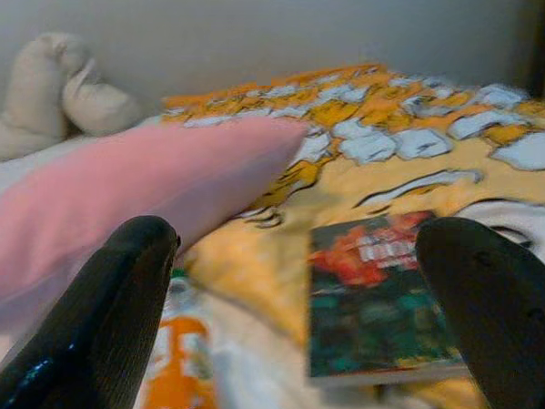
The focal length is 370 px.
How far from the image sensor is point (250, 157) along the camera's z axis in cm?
41.4

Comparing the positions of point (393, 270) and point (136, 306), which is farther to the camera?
point (393, 270)

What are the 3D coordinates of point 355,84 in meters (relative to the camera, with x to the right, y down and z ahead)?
(0.237, -0.344, 1.054)

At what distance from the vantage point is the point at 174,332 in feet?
0.947

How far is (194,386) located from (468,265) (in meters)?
0.222

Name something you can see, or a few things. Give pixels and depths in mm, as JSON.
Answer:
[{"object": "book", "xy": [380, 298], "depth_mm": 301}, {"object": "bottle", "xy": [185, 367], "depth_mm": 261}]

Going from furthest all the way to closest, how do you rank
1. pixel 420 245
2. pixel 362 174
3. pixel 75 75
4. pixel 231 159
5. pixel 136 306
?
1. pixel 75 75
2. pixel 362 174
3. pixel 231 159
4. pixel 420 245
5. pixel 136 306

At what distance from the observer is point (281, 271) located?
345 millimetres

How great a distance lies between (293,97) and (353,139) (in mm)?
414

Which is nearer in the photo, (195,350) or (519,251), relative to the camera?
(519,251)

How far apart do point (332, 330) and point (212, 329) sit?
124mm

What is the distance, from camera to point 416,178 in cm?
51.3

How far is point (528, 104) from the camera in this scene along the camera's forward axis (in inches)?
26.96

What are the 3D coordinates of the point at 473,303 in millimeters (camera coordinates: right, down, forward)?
(44, 22, 81)

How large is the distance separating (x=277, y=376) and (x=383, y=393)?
0.273 feet

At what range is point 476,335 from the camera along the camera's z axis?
0.267ft

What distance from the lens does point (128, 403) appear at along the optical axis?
0.073 meters

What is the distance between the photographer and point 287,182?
0.539 m
